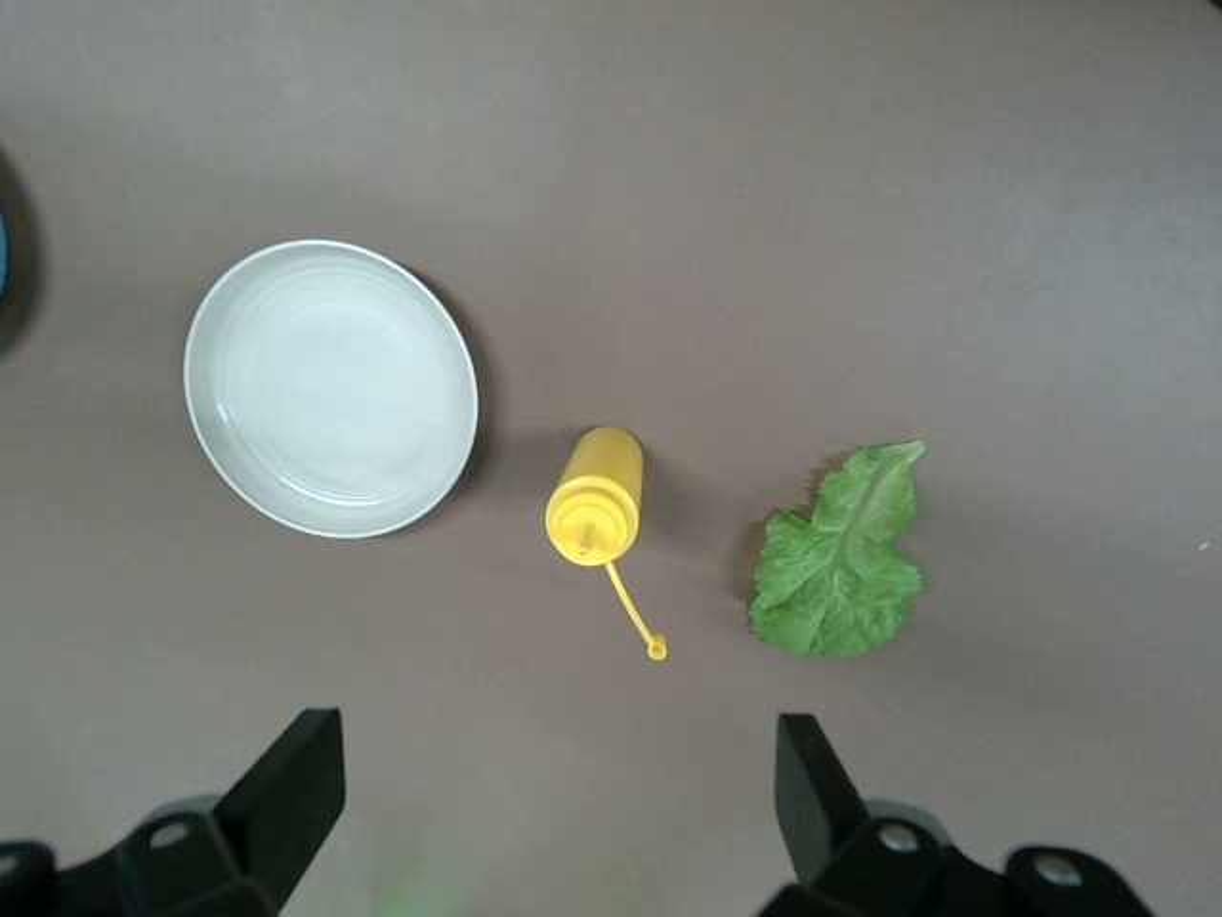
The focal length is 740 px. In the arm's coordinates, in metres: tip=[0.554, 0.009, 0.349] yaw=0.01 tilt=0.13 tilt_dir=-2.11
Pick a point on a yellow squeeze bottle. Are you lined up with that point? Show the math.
Yellow squeeze bottle: pixel (596, 497)
Where the gripper would land: (621, 472)
Offset right in the picture ≈ -0.010 m
Offset up in the picture ≈ -0.004 m
Picture right, in the arm's axes = (cos(yaw), sin(yaw)) = (cos(0.01), sin(0.01)) = (1.000, 0.010)
Picture up, in the arm's axes = (-sin(yaw), cos(yaw)) = (-0.010, 1.000)
Move = offset right · picture right + offset up · picture up = -0.010 · (1.000, 0.010) + (-0.004) · (-0.010, 1.000) = (-0.010, -0.004) m
New position = tip + move = (0.554, 0.009) + (-0.010, -0.004) = (0.544, 0.005) m
Distance to move = √((-0.010)² + (-0.004)²) = 0.011 m
Lined up (within 0.02 m)? 0.011 < 0.02, so yes
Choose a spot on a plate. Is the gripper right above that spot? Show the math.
Plate: pixel (329, 377)
Where the gripper would land: (621, 472)
Offset right in the picture ≈ -0.204 m
Offset up in the picture ≈ 0.040 m
Picture right, in the arm's axes = (cos(yaw), sin(yaw)) = (cos(0.01), sin(0.01)) = (1.000, 0.010)
Picture up, in the arm's axes = (-sin(yaw), cos(yaw)) = (-0.010, 1.000)
Move = offset right · picture right + offset up · picture up = -0.204 · (1.000, 0.010) + 0.040 · (-0.010, 1.000) = (-0.204, 0.038) m
New position = tip + move = (0.554, 0.009) + (-0.204, 0.038) = (0.350, 0.047) m
Distance to move = √((-0.204)² + 0.038²) = 0.208 m
Lined up (within 0.02 m)? 0.208 ≥ 0.02, so no
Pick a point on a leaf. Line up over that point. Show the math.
Leaf: pixel (833, 583)
Where the gripper would land: (621, 472)
Offset right in the picture ≈ 0.139 m
Offset up in the picture ≈ -0.099 m
Picture right, in the arm's axes = (cos(yaw), sin(yaw)) = (cos(0.01), sin(0.01)) = (1.000, 0.010)
Picture up, in the arm's axes = (-sin(yaw), cos(yaw)) = (-0.010, 1.000)
Move = offset right · picture right + offset up · picture up = 0.139 · (1.000, 0.010) + (-0.099) · (-0.010, 1.000) = (0.140, -0.098) m
New position = tip + move = (0.554, 0.009) + (0.140, -0.098) = (0.694, -0.089) m
Distance to move = √(0.140² + (-0.098)²) = 0.171 m
Lined up before moving (within 0.02 m)? 0.171 ≥ 0.02, so no
